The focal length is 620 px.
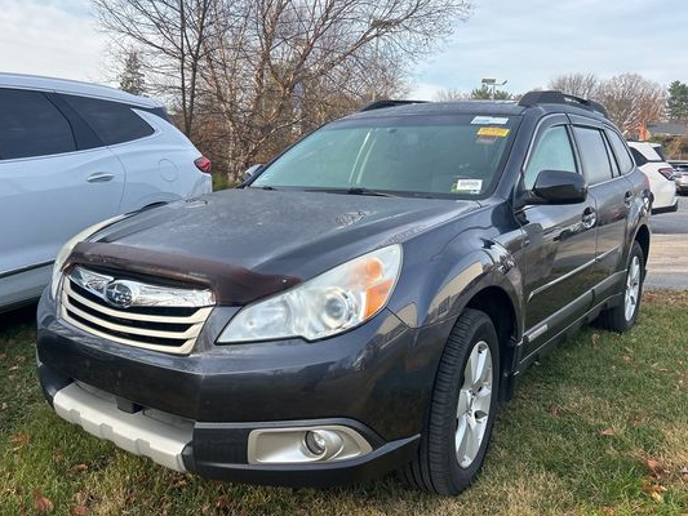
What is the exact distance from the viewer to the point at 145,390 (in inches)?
83.6

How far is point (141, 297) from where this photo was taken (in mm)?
2185

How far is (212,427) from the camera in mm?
2040

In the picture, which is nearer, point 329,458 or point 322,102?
point 329,458

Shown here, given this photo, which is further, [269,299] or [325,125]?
[325,125]

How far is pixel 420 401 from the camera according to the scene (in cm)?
225

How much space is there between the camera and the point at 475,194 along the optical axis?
3.05 metres

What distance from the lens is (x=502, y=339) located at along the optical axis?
3.02m

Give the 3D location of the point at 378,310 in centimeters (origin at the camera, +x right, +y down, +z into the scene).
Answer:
(12, 18, 211)

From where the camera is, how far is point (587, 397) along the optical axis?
3.74 meters

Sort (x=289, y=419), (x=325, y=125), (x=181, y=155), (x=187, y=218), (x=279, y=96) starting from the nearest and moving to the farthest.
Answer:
(x=289, y=419) → (x=187, y=218) → (x=325, y=125) → (x=181, y=155) → (x=279, y=96)

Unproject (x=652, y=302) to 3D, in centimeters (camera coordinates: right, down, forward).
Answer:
(307, 44, 628)

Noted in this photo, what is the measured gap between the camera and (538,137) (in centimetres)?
348

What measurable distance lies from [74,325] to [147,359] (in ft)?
1.61

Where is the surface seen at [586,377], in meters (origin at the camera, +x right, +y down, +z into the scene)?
(1.58, 0.78, 4.10)

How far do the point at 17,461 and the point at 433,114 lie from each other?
112 inches

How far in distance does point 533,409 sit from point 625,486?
33.7 inches

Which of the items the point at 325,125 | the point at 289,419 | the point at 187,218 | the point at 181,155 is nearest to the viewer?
the point at 289,419

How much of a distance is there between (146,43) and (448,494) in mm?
13422

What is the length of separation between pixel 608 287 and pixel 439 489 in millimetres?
2591

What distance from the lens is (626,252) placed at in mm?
4830

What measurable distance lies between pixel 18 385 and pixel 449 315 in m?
2.61

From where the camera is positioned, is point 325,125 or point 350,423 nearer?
point 350,423
